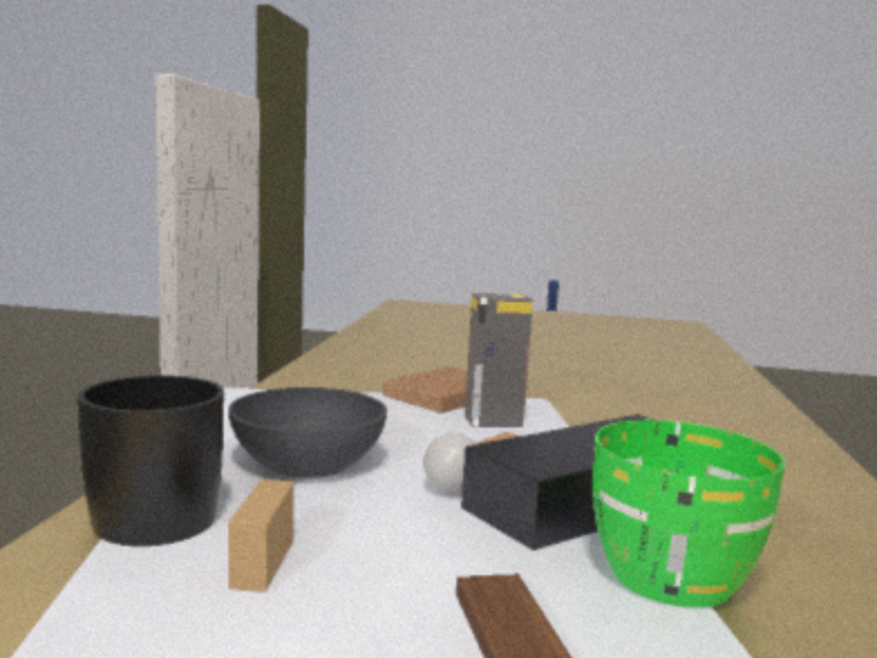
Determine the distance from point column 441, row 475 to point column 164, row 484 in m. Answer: 0.172
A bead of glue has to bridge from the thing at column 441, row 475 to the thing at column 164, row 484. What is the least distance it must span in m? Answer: 0.130
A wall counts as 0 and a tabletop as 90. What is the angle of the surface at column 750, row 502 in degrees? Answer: 2
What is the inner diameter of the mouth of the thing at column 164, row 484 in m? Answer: 0.072
